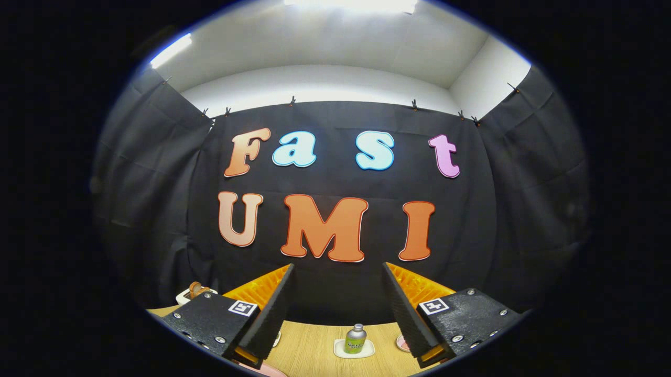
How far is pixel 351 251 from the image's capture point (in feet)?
2.186

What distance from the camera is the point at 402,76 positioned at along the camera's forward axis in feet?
4.223

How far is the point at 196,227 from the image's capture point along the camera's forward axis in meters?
0.731

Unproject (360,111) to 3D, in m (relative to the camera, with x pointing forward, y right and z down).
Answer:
(0.787, 0.109, -0.502)

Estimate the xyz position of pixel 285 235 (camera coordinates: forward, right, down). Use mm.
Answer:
(691, -233, 198)

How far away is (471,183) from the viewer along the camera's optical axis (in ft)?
2.229

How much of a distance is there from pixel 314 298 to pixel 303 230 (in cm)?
36.5

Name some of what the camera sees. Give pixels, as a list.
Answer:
- wooden table [314, 356]
- white dish [367, 350]

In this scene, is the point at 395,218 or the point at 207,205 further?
the point at 207,205

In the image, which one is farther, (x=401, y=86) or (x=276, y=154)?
(x=401, y=86)

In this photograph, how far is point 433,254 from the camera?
2.130 ft

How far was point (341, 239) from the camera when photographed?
67.6 cm

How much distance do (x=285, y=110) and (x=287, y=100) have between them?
18.7 cm

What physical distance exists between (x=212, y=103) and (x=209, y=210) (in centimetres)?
135.4

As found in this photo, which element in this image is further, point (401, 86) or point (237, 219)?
point (401, 86)

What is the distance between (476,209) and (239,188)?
118.5cm

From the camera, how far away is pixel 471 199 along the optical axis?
66.8 centimetres

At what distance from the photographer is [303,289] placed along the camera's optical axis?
0.642m
